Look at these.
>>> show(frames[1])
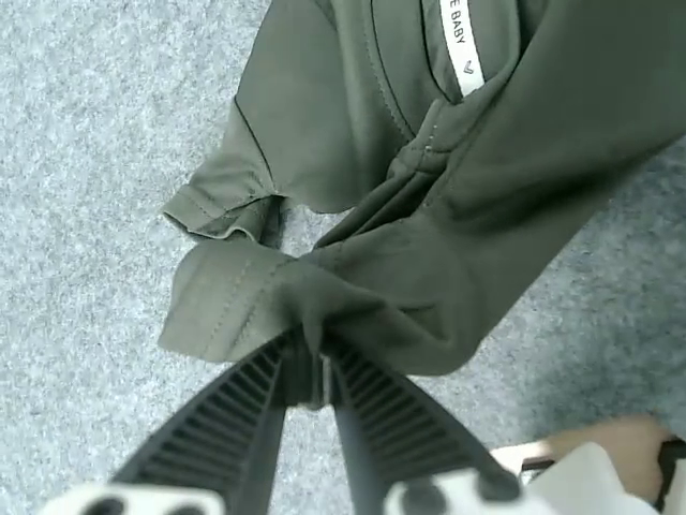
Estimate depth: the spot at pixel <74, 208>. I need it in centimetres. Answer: Somewhere near 23.7 centimetres.
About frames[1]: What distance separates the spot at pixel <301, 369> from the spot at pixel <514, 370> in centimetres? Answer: Around 11.0 centimetres.
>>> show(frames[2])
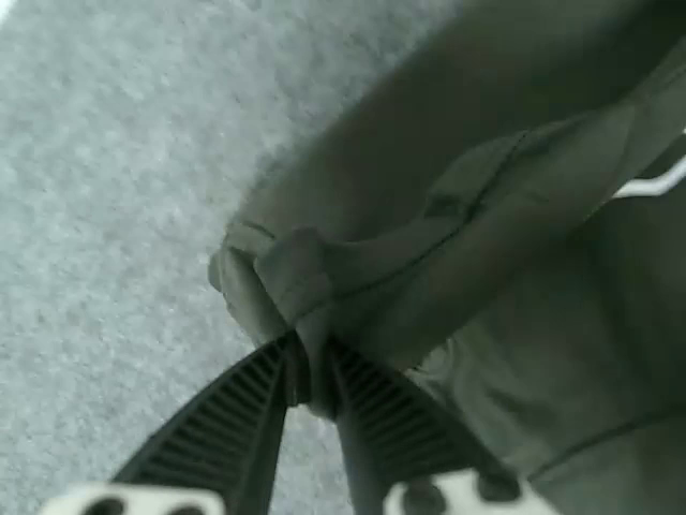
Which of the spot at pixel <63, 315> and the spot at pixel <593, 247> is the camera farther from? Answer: The spot at pixel <63, 315> lies farther out.
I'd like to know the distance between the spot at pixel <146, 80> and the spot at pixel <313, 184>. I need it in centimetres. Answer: My estimate is 7.5 centimetres.
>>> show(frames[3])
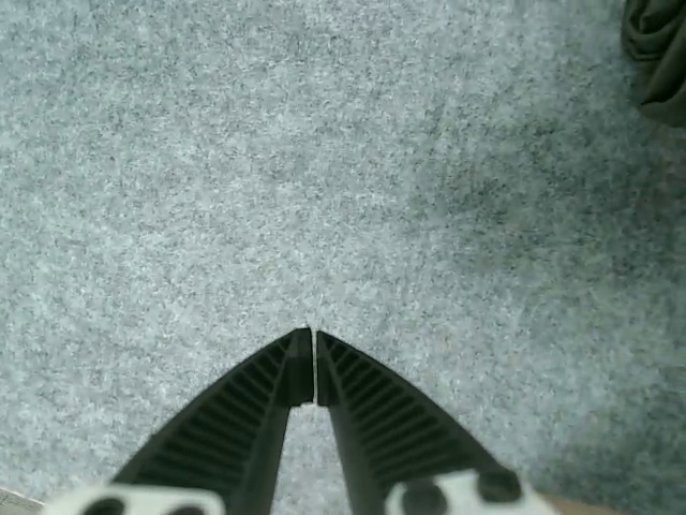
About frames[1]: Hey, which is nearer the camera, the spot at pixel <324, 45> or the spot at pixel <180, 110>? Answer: The spot at pixel <324, 45> is closer to the camera.
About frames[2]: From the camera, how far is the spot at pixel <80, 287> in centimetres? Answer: Somewhere near 20.6 centimetres.
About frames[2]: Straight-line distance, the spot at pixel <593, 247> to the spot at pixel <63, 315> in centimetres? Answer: They're about 20.9 centimetres apart.
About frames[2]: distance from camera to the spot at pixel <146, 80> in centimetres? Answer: Its depth is about 18.0 centimetres.
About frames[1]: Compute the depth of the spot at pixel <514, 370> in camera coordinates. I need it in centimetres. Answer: 19.4 centimetres from the camera.
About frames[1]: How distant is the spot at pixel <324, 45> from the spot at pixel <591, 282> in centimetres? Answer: Looks like 13.2 centimetres.
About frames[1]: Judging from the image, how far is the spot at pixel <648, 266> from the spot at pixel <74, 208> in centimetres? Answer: Looks like 24.8 centimetres.
